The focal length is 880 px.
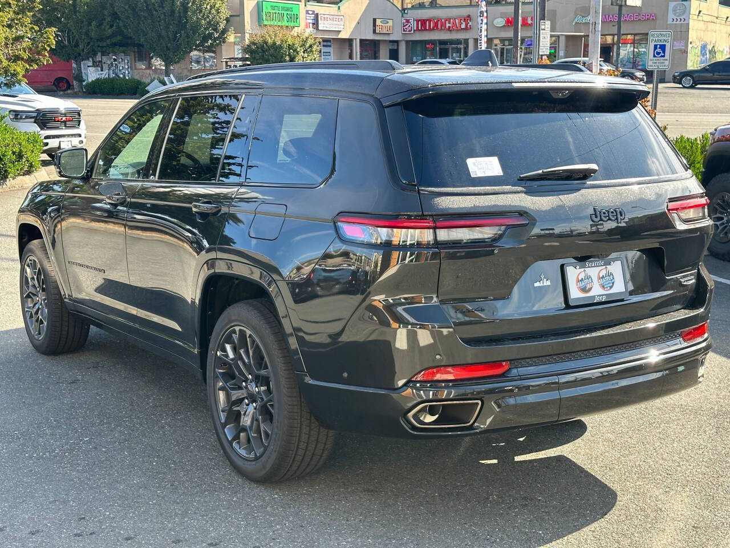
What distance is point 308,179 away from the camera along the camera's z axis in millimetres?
3756

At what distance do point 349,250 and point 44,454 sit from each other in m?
2.09

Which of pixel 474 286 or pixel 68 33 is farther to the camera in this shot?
pixel 68 33

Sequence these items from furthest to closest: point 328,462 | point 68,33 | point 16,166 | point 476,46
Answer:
point 476,46
point 68,33
point 16,166
point 328,462

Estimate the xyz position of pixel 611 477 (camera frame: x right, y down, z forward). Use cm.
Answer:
(115, 95, 411)

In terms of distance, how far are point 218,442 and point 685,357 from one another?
2234 millimetres

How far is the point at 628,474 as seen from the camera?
414 cm

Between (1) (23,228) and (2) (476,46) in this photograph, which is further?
(2) (476,46)

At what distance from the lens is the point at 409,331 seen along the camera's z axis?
10.8ft

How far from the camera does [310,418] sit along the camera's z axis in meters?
3.79

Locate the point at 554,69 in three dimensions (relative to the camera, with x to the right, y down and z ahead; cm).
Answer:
(89, -96, 414)

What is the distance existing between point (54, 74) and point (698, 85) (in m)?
39.7

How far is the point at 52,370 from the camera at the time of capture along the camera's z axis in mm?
5805

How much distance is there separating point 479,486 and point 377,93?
1.82m

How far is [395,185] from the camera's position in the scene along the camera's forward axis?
11.0ft

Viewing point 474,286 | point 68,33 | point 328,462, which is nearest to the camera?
point 474,286

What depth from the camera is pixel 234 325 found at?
4.05m

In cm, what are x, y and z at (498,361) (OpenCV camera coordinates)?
(51, 33, 339)

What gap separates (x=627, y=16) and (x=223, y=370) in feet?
204

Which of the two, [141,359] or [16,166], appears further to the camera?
[16,166]

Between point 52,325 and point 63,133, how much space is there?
1295 cm

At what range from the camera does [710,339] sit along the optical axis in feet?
13.4

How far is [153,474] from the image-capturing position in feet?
13.6
